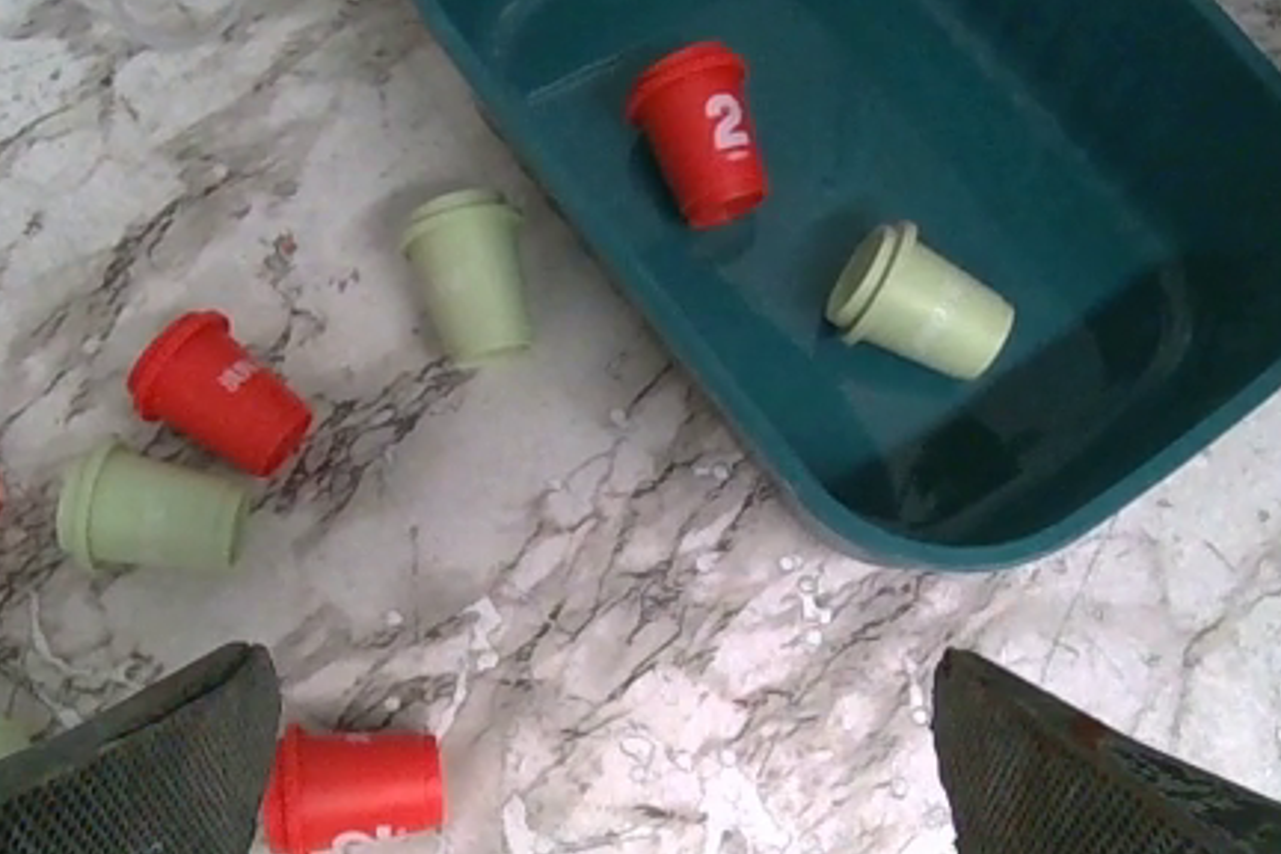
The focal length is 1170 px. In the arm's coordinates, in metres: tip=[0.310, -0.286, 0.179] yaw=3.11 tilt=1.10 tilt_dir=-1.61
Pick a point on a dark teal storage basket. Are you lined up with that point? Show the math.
Dark teal storage basket: pixel (985, 60)
Spot straight below the gripper: (586, 738)
Error right in the image ≈ 0.123 m
Error up in the image ≈ 0.204 m
Image right, in the arm's axes = (cos(yaw), sin(yaw)) = (cos(3.11), sin(3.11)) = (-1.000, 0.032)
Image up, in the arm's axes = (-sin(yaw), cos(yaw)) = (-0.032, -1.000)
Move = error right × image right + error up × image up = 0.123 × (-1.000, 0.032) + 0.204 × (-0.032, -1.000) = (-0.130, -0.200) m
New position = tip + move = (0.310, -0.286) + (-0.130, -0.200) = (0.180, -0.486) m
Distance to move = √((-0.130)² + (-0.200)²) = 0.239 m
Lined up (within 0.02 m)? 0.239 ≥ 0.02, so no
